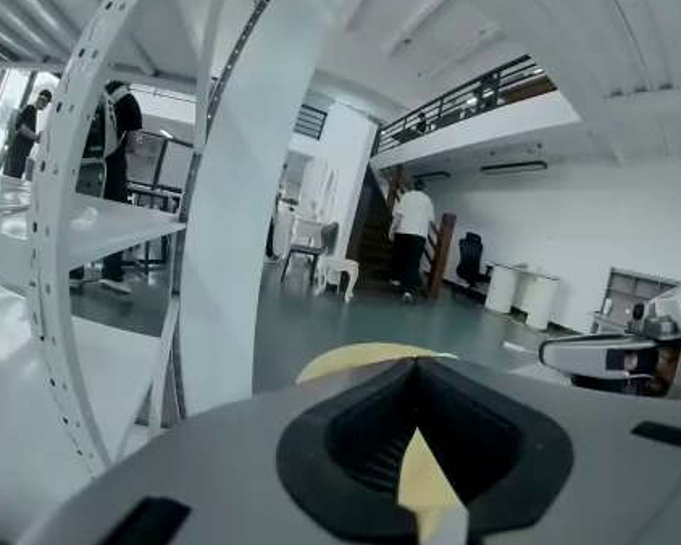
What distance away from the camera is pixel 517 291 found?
10.057 feet

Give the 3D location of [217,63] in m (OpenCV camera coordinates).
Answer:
(-2.910, -4.204, 4.052)

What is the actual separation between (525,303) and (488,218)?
1672 millimetres

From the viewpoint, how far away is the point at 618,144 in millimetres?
1289

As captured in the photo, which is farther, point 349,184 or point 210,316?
point 349,184

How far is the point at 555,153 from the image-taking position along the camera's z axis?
92.35 inches

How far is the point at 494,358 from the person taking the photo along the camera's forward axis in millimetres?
1749

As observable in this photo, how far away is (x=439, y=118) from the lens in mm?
3641

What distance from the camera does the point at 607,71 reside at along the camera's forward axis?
2.499 ft

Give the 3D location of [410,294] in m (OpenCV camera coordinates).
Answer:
(0.974, 0.323, 3.352)

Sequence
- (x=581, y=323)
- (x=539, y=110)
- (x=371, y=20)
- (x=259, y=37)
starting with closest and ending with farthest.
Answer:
(x=259, y=37)
(x=539, y=110)
(x=581, y=323)
(x=371, y=20)

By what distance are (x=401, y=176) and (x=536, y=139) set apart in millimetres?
2880

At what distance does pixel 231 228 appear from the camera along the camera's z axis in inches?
26.03

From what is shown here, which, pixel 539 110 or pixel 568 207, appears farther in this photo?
pixel 568 207

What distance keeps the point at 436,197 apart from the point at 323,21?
16.706 ft

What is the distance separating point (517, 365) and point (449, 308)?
135.8 centimetres

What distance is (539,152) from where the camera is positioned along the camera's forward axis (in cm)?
250.8

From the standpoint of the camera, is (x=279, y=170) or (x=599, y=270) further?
(x=599, y=270)

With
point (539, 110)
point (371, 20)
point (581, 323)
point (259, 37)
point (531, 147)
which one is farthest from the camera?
point (371, 20)

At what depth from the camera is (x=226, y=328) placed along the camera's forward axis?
2.372 ft

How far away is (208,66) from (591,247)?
3.852 m

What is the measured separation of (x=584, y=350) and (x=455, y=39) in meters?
6.730

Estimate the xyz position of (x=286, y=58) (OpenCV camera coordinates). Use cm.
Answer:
(-19.2, -59.5, 56.0)
